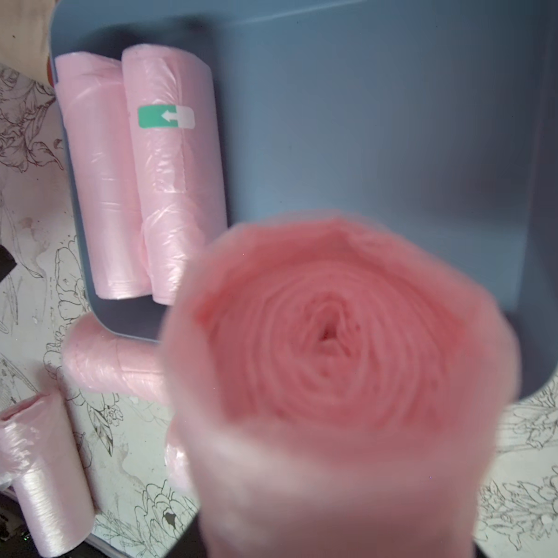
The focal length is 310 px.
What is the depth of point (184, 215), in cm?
17.1
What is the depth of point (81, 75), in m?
0.169
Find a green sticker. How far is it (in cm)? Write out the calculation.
Location: (153, 115)
Opposite edges: (137, 116), (194, 117)
Apparent size = √((194 − 137)² + (117 − 116)²) = 57 px
Real size ≈ 2.8 cm
Depth = focal length × real size ÷ apparent size = 310 × 2.8 ÷ 57 = 15.2 cm
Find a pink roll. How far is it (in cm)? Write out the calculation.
Location: (169, 86)
Opposite edges: (137, 176), (220, 166)
Apparent size = √((220 − 137)² + (176 − 166)²) = 84 px
Real size ≈ 4.5 cm
Depth = focal length × real size ÷ apparent size = 310 × 4.5 ÷ 84 = 16.6 cm
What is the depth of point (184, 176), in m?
0.168
